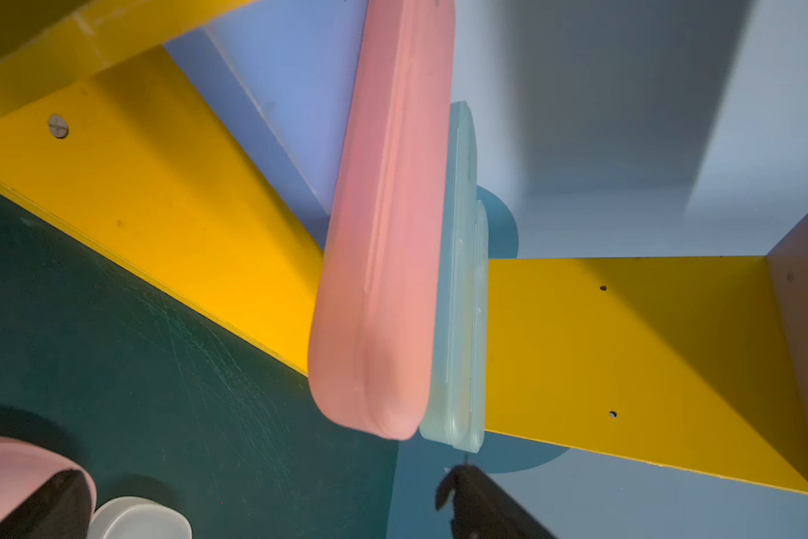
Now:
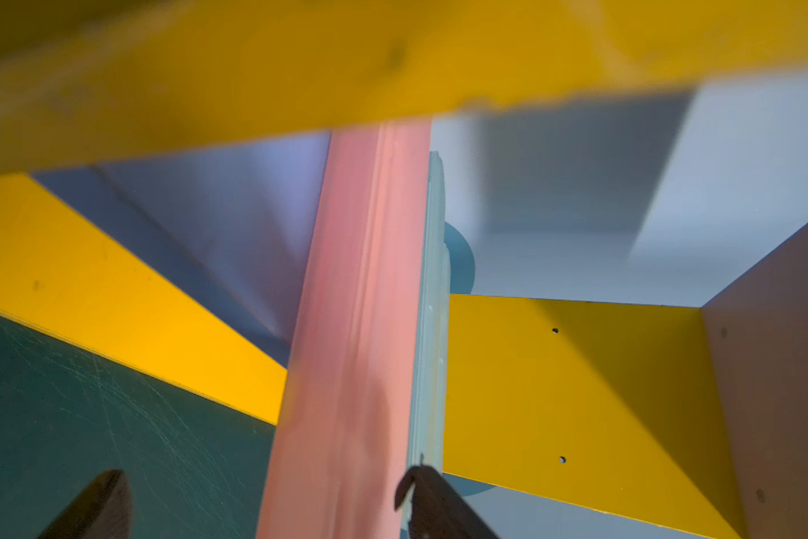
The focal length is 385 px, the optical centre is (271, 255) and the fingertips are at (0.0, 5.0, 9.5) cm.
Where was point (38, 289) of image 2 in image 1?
[120, 227]
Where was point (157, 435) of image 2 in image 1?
[214, 371]
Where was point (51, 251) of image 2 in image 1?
[128, 189]
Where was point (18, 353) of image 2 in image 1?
[105, 282]
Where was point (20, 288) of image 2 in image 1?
[108, 225]
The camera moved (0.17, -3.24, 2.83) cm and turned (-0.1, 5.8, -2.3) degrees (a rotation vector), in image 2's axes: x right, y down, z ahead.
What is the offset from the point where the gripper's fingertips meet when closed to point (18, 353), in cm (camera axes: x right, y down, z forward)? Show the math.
In image 1: (105, 282)
Lens distortion: small
With the camera's turn undone = (105, 282) rotated by (0.1, -5.8, 2.3) degrees = (56, 275)
Disparity in y = 275 - 353 = -78 px
Pixels from centre = 275 - 255 = 20 px
Depth = (focal length × move down - pixels from centre × move ahead) / disparity = (385 × (-3.24) - 20 × 2.83) / (-78) = (-1247.4 - 56.6) / (-78) = -1304 / (-78) = 16.7 cm
Right of the camera ≈ -11.0 cm
Down from the camera ≈ 4.0 cm
From the fingertips = (right, down, depth) - fingertips = (-11.0, 4.0, 16.7) - (0.0, 5.0, 9.5) = (-11.0, -1.0, 7.2) cm
Between the fingers? no
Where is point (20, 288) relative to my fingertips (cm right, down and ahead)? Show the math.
In image 1: (108, 225)
Lens distortion: small
With the camera's turn undone = (108, 225) rotated by (0.1, -5.8, 2.3) degrees = (61, 215)
Disparity in y = 215 - 288 = -73 px
Pixels from centre = 215 - 255 = -40 px
Depth = (focal length × move down - pixels from centre × move ahead) / disparity = (385 × (-3.24) - (-40) × 2.83) / (-73) = (-1247.4 - (-113.2)) / (-73) = -1134.2 / (-73) = 15.5 cm
Right of the camera = (x - centre x) × depth / focal length = (20 - 271) × 15.5 / 385 = -10.1 cm
Down from the camera = (y - centre y) × depth / focal length = (288 - 255) × 15.5 / 385 = 1.3 cm
From the fingertips = (right, down, depth) - fingertips = (-10.1, 1.3, 15.5) - (0.0, 5.0, 9.5) = (-10.1, -3.7, 6.0) cm
Between the fingers? no
